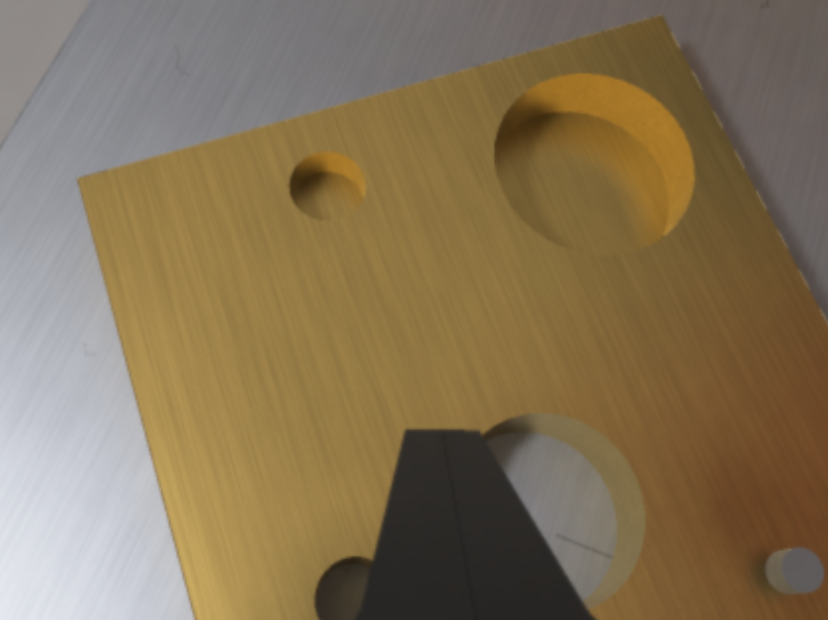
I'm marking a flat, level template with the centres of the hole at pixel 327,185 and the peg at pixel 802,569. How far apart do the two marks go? 5.4in.
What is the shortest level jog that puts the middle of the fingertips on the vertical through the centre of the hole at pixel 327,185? 3.5in.
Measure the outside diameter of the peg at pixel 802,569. 0.4in.
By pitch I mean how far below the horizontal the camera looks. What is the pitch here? 71 degrees.
